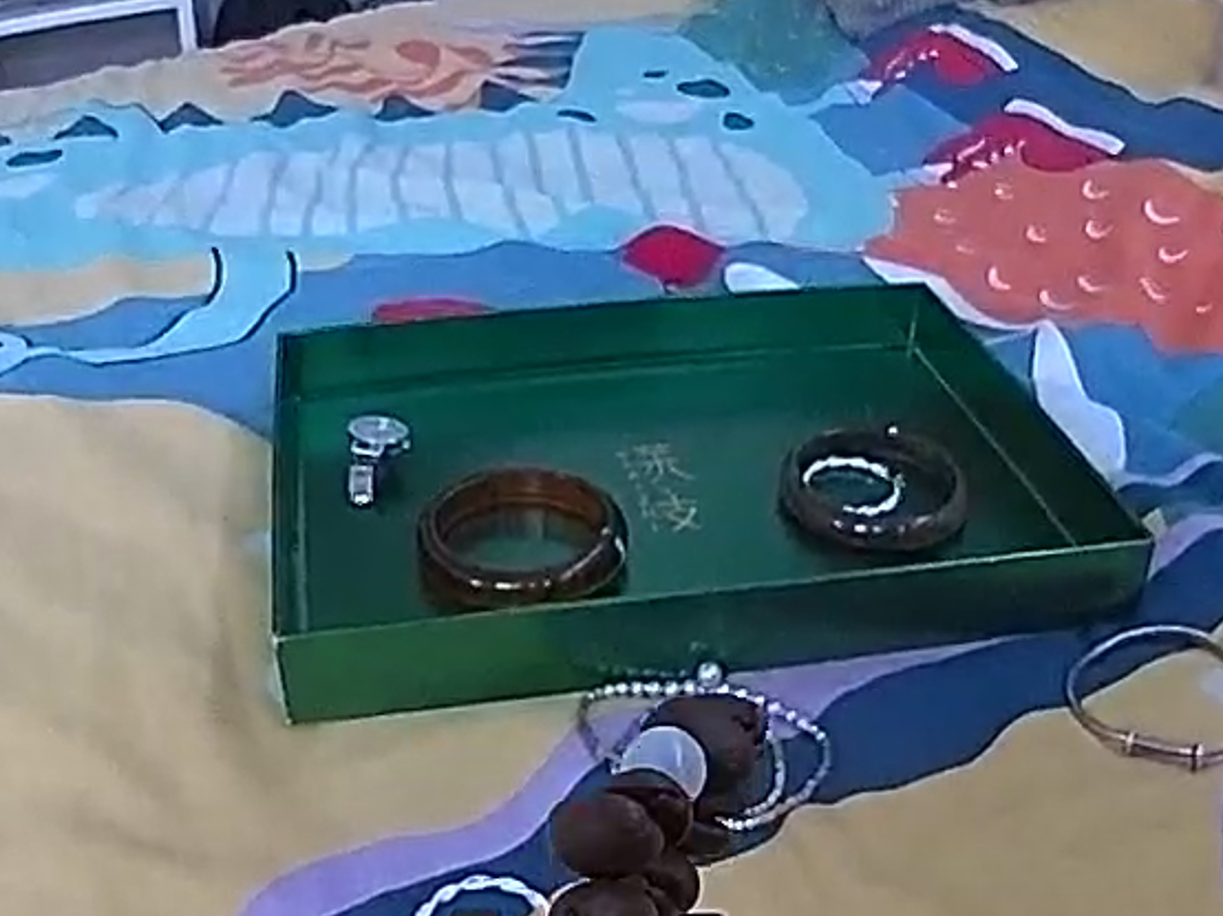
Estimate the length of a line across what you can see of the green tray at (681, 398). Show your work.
True size ≈ 31.2 cm
Opposite edges: (274, 530), (1068, 440)
Size in pixels = sqrt((1068 - 274)^2 + (530 - 440)^2) = 799 px
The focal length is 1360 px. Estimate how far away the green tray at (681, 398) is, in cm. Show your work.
Depth = focal length * true size / size in pixels = 1360 * 31.2 / 799 = 53.1 cm
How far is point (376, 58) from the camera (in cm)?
112.4
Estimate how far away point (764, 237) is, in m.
0.728
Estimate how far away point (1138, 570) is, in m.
0.452
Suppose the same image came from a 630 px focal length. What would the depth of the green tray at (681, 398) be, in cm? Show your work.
Depth = focal length * true size / size in pixels = 630 * 31.2 / 799 = 24.6 cm
